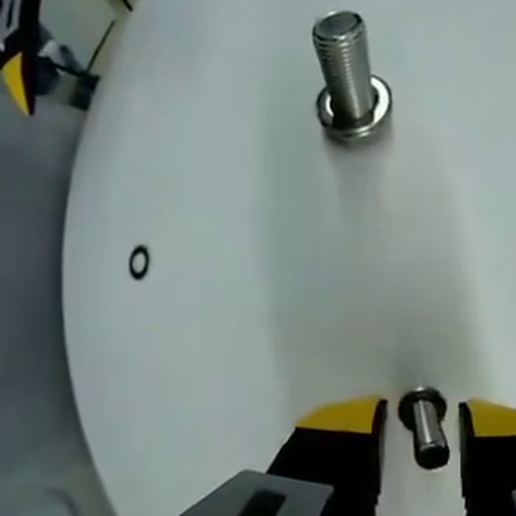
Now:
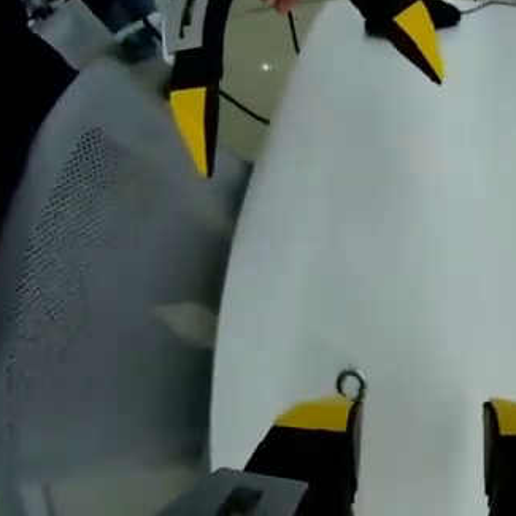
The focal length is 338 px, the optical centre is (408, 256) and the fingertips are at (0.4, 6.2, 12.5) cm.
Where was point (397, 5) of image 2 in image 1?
out of view
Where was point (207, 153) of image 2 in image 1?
[28, 100]
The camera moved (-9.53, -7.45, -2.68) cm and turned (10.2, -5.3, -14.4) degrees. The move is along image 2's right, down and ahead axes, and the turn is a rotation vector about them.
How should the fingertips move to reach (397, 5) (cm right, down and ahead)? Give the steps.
In image 1: out of view, so can't triangulate
Estimated depth ≈ 14.9 cm
Right of the camera ≈ -0.6 cm
Down from the camera ≈ -13.9 cm
From the fingertips = (right, down, depth) - fingertips = (-0.6, -13.9, 14.9) - (0.4, 6.2, 12.5) = (-1.0, -20.1, 2.4) cm
Would closing now pinch that exact spot? no
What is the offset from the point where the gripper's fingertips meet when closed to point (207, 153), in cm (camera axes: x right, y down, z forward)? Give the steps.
In image 1: (28, 100)
Lens distortion: too large to triangulate
Estimated depth ≈ 14.4 cm
Right of the camera ≈ -10.2 cm
Down from the camera ≈ -5.3 cm
From the fingertips = (right, down, depth) - fingertips = (-10.2, -5.3, 14.4) - (0.4, 6.2, 12.5) = (-10.6, -11.5, 1.9) cm
Would closing now pinch that exact spot? no
